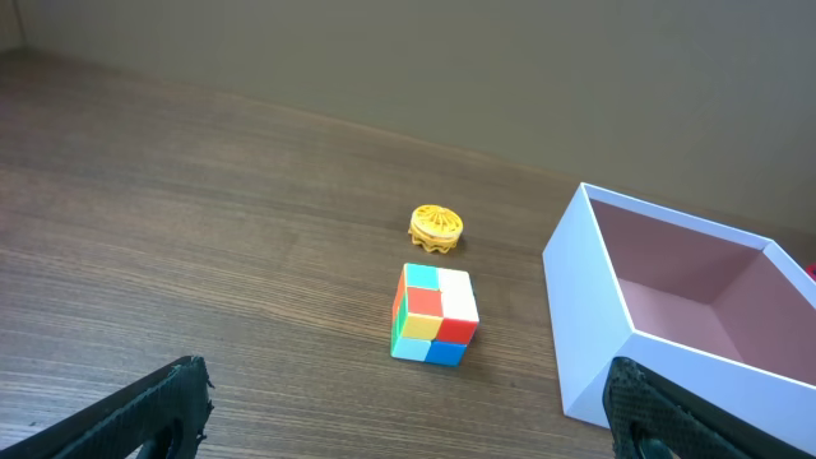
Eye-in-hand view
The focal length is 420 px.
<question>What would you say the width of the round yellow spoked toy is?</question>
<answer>It's about 48 mm across.</answer>
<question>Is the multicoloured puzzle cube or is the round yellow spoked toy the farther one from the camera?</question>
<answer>The round yellow spoked toy, I'd say.</answer>
